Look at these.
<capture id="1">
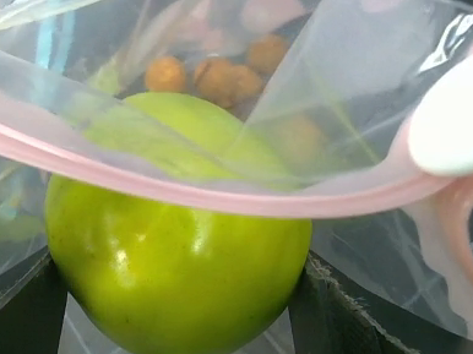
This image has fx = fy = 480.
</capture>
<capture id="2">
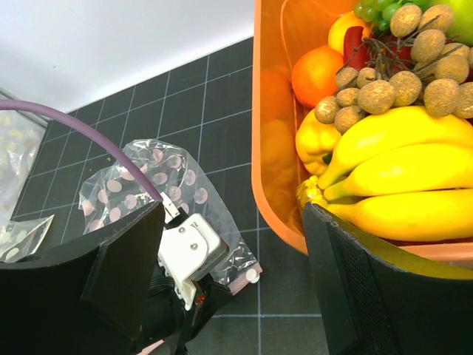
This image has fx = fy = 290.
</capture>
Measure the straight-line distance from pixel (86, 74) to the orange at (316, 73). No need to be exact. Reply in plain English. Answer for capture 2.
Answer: A straight line from pixel (86, 74) to the orange at (316, 73) would be 61 centimetres long.
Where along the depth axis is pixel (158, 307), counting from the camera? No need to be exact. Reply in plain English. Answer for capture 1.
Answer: Pixel (158, 307) appears at a camera distance of 11 centimetres.
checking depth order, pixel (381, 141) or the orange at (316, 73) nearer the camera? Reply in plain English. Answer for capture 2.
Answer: Of pixel (381, 141) and the orange at (316, 73), the lower depth value goes to pixel (381, 141).
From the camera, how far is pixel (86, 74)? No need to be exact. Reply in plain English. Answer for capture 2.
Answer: Seen from the camera, pixel (86, 74) lies at a depth of 71 centimetres.
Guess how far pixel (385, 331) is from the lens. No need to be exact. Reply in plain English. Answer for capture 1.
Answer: The camera sees pixel (385, 331) at a depth of 8 centimetres.
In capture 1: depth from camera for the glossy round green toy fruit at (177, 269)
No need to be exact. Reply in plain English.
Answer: The distance from the camera to the glossy round green toy fruit at (177, 269) comes out to 11 centimetres.
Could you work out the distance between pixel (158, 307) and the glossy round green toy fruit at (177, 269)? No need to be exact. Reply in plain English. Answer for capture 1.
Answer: Pixel (158, 307) and the glossy round green toy fruit at (177, 269) sit about 1 centimetre from each other.
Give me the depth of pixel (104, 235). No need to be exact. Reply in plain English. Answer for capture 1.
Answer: Pixel (104, 235) sits 11 centimetres from the camera.
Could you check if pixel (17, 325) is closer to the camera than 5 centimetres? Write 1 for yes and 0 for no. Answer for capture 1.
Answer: 0
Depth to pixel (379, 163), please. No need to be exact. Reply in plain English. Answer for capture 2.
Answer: The camera sees pixel (379, 163) at a depth of 22 centimetres.
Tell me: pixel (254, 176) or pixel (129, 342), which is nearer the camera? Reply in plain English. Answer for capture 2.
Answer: Of pixel (254, 176) and pixel (129, 342), the camera is closer to pixel (129, 342).
